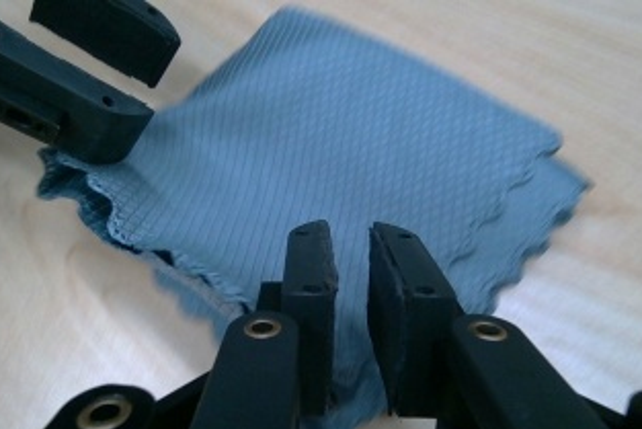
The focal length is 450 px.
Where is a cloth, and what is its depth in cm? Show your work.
Pixel: (327, 130)
Edges: (192, 310), (427, 66)
Size in pixels = sqrt((427 - 192)^2 + (310 - 66)^2) = 339 px
Actual size: about 11.2 cm
Depth = focal length * actual size / size in pixels = 450 * 11.2 / 339 = 14.9 cm
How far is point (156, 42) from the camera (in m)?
0.143
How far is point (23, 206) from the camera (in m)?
0.159
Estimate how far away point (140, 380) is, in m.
0.126
